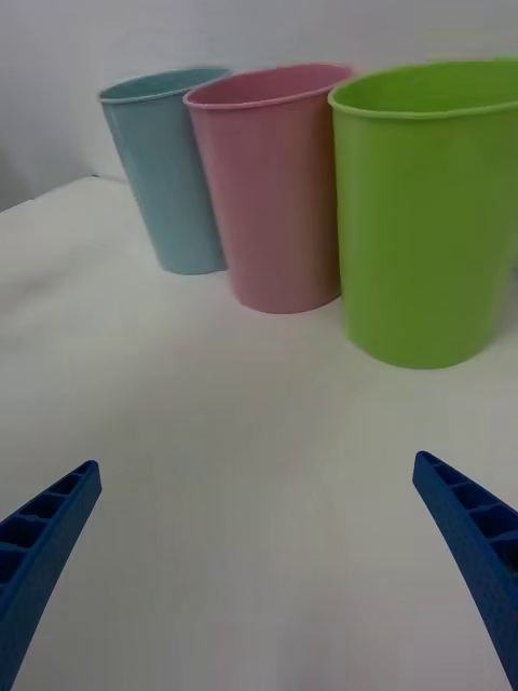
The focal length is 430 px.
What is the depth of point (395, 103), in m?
0.37
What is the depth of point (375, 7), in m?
0.45
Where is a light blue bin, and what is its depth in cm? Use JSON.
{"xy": [166, 174], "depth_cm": 48.1}
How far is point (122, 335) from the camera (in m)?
0.50
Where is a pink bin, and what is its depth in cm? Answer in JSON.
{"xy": [275, 206], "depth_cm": 39.5}
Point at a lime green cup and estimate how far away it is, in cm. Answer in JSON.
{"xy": [426, 228], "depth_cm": 30.4}
